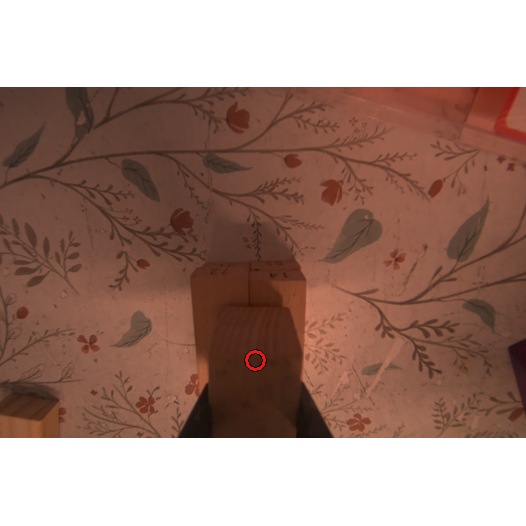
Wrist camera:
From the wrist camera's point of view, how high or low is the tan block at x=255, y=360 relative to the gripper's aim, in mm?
up: 30
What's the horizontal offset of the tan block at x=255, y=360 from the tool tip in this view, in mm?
right: 1
